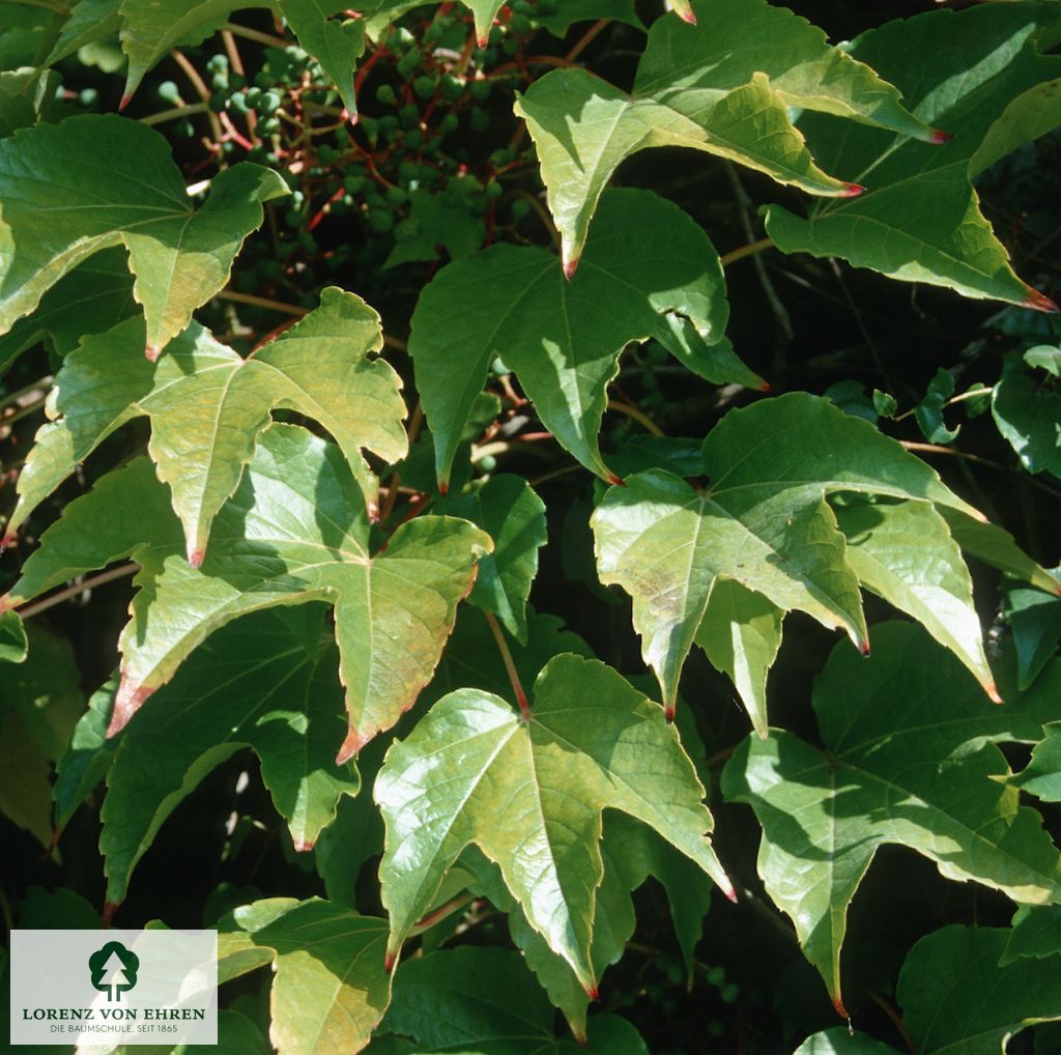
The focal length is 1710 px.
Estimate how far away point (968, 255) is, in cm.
57.7
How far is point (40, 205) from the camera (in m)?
0.599
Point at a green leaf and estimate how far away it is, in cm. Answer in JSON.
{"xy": [221, 404], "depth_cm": 57.6}
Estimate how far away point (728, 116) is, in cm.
57.0
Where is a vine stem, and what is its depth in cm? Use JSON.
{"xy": [77, 590], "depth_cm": 67.8}
